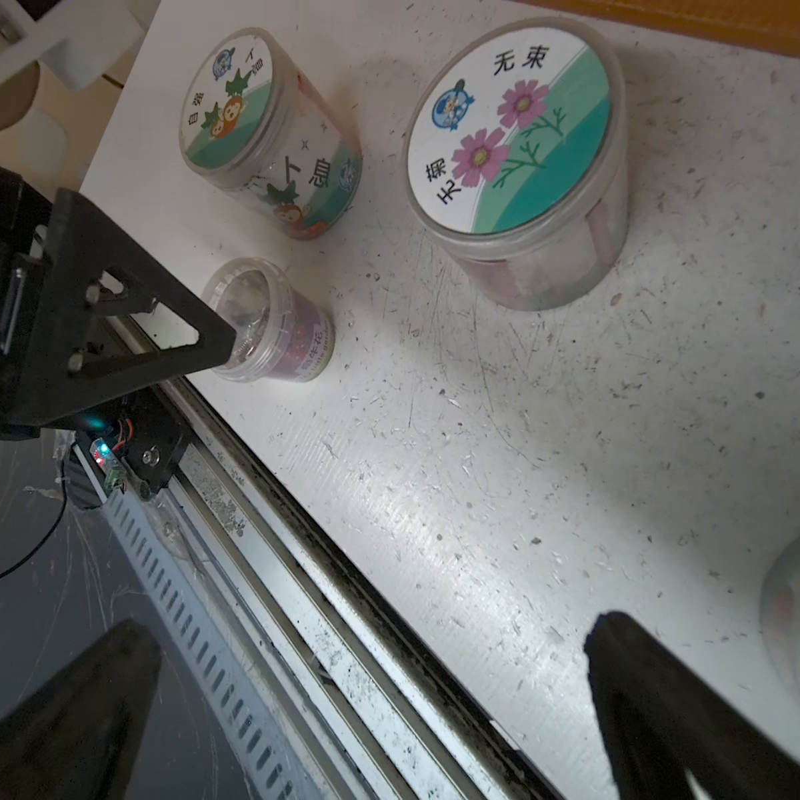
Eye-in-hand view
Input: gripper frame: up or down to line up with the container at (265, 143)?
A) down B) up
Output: B)
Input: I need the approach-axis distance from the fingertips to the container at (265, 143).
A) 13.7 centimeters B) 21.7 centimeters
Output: B)
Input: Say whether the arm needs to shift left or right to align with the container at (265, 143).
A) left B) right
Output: A)
